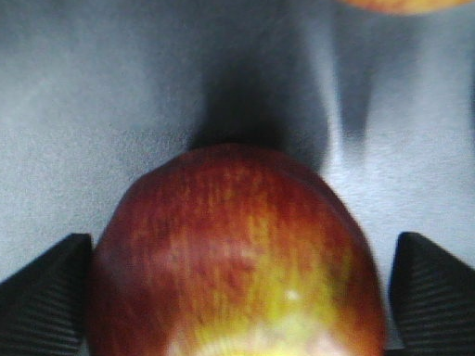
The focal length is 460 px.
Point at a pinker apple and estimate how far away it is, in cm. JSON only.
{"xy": [233, 277], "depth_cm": 8.7}
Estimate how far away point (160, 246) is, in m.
0.094
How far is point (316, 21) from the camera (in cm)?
12.9
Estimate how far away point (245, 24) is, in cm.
13.0
